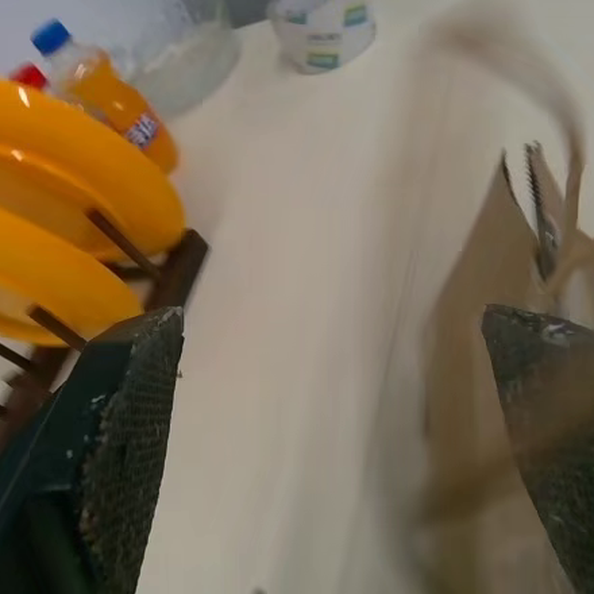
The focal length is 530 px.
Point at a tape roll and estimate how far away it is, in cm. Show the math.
Location: (320, 16)
Opposite edges: (278, 39), (365, 0)
Size in the image = sqrt((365 - 278)^2 + (39 - 0)^2) = 95 px
Actual size ≈ 8.4 cm
Depth = focal length * actual size / size in the image = 530 * 8.4 / 95 = 46.9 cm
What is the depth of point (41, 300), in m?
0.278
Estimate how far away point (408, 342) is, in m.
0.285
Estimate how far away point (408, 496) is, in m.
0.238
